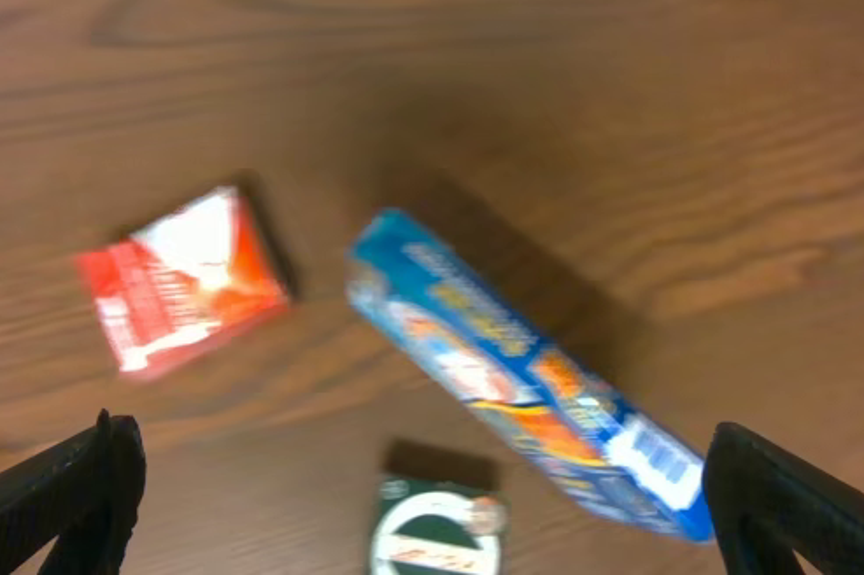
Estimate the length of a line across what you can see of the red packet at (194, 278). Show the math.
Physical size ≈ 8.5 cm
Edges: (102, 324), (263, 244)
Size in the image = √((263 − 102)² + (324 − 244)²) = 180 px
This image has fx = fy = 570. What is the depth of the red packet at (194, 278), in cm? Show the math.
Depth = focal length × physical size / size in the image = 570 × 8.5 / 180 = 26.9 cm
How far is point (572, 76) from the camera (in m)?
0.367
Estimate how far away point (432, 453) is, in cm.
30.2
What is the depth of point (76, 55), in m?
0.349
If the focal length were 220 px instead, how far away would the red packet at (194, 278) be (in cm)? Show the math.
Depth = focal length × physical size / size in the image = 220 × 8.5 / 180 = 10.4 cm
